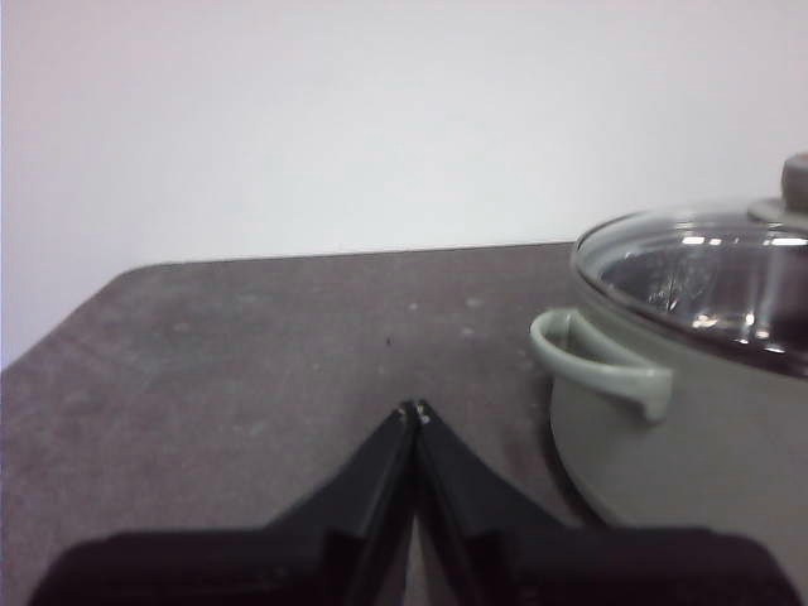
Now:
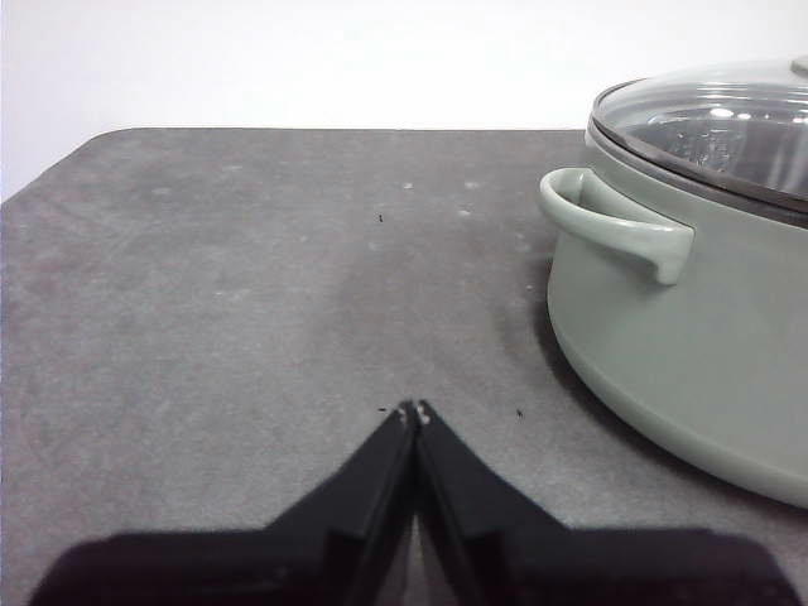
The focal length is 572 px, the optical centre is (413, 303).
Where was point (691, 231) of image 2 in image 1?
[671, 373]
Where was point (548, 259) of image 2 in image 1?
[550, 378]
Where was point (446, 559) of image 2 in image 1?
on the gripper
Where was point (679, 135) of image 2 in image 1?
[659, 263]
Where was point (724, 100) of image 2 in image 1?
[695, 228]
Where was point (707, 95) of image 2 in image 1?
[679, 226]
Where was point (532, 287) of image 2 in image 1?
[536, 406]
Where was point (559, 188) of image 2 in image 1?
[549, 331]
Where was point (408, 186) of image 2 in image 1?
[413, 307]
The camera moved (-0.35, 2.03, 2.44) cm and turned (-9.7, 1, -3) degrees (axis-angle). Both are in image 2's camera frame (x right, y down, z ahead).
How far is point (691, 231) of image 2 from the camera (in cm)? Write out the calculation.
Match in image 1: (671, 373)
Lens distortion: small
Without the rotation = (671, 373) rotated by (9.7, -1, 3) degrees = (656, 289)
Shift in y = 289 - 231 = 58 px
Pixels from centre = 289 - 303 = -14 px
Depth = (focal length · move down - pixels from centre · move ahead) / shift = (572 · 2.03 - (-14) · 2.44) / 58 = (1161.16 - (-34.16)) / 58 = 1195.32 / 58 = 20.6 cm
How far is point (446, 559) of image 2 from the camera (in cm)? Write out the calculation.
Match in image 1: it moves with the camera, so can't triangulate
Estimated depth ≈ 8.6 cm
